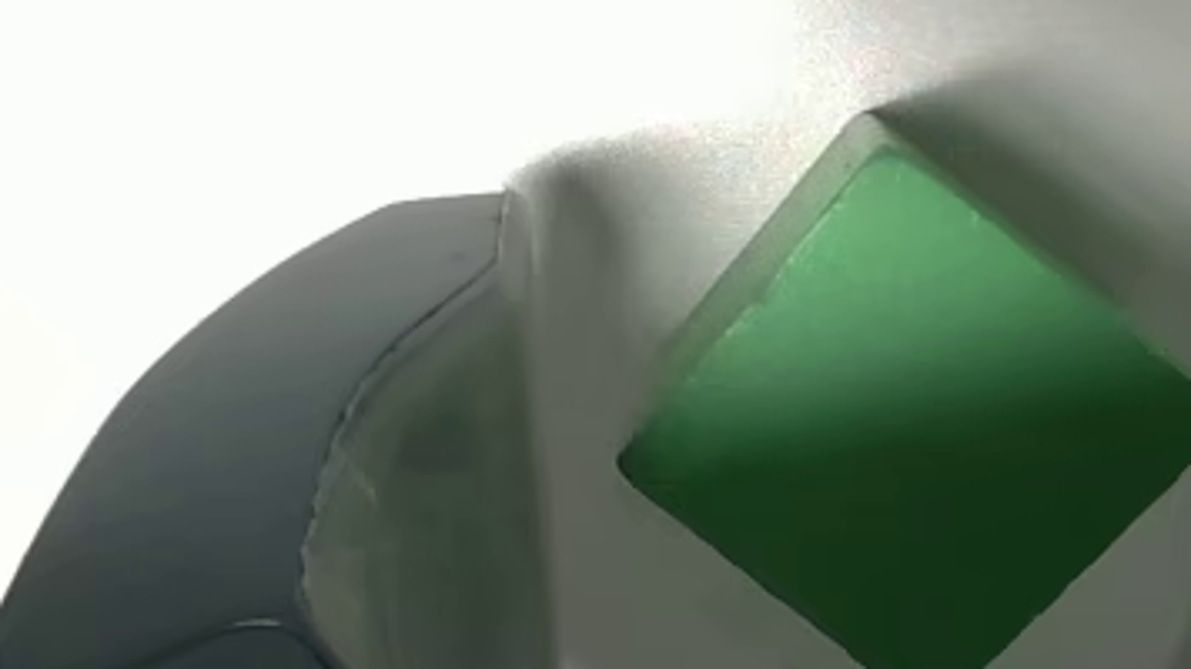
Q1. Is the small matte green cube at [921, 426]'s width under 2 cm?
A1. no

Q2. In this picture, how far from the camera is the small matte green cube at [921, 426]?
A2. 12.4 cm

